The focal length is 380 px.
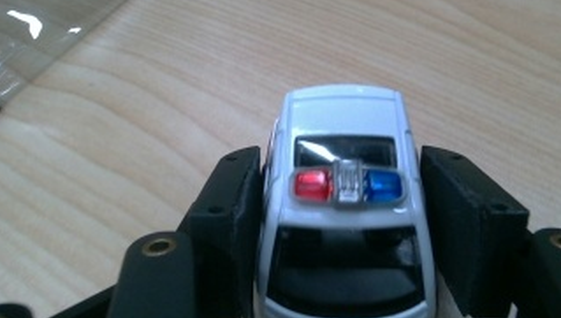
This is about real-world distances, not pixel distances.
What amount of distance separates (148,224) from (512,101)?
0.127m

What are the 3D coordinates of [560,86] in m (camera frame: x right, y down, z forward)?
(0.099, -0.026, 0.127)

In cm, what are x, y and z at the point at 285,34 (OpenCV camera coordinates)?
(0.2, -5.2, 15.7)

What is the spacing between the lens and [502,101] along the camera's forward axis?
5.02 inches

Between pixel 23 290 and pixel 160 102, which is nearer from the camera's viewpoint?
pixel 23 290

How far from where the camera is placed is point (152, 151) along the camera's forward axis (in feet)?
0.437

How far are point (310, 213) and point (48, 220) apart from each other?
0.091m

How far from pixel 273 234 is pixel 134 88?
0.100 m

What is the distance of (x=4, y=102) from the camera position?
0.504ft

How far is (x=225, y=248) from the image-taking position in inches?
2.72

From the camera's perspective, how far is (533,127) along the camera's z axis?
0.395 feet

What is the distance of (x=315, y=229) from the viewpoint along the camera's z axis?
0.251ft

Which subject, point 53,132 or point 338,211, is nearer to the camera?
point 338,211

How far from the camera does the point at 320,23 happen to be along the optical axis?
158mm

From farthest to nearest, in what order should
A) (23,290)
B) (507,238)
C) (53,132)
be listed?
1. (53,132)
2. (23,290)
3. (507,238)

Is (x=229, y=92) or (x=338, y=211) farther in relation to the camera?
(x=229, y=92)

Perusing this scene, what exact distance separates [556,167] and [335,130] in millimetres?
78

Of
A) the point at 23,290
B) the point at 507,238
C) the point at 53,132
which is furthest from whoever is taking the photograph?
the point at 53,132

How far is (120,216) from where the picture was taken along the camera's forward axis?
4.80 inches

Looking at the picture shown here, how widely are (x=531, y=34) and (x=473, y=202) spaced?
11.3cm

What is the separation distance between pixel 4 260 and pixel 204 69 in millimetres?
89

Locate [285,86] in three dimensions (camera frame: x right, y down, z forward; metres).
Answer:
(0.002, -0.027, 0.142)

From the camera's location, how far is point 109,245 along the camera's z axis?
0.384 feet
